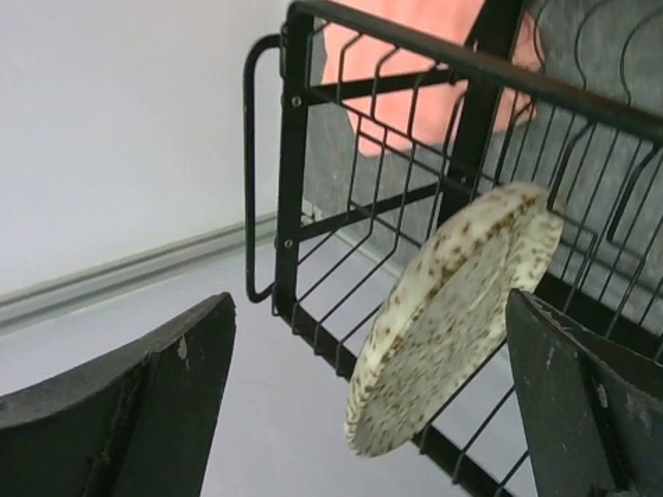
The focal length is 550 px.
**Quick sanity check: point x=496, y=398 more than 100 centimeters out from the camera?
A. No
B. Yes**
A

**Point x=41, y=163: less than 120 centimeters from camera?
A. Yes
B. No**
A

**Estimate the distance between the camera and point x=571, y=187.
A. 28.0 centimeters
B. 42.3 centimeters**
B

**More than 10 centimeters between the camera and point x=302, y=6?
A. Yes
B. No**
A

**What's the distance to point x=220, y=28 from the camera position?
A. 104.7 centimeters
B. 182.2 centimeters
C. 60.1 centimeters
D. 317.1 centimeters**
C

**What's the as-the-crow-flies distance from point x=493, y=132 to point x=41, y=163?
A. 43.5 centimeters
B. 7.1 centimeters
C. 23.8 centimeters
D. 13.0 centimeters**
A

**What's the depth to point x=493, y=132?
A. 46.6 centimeters
B. 69.1 centimeters**
A

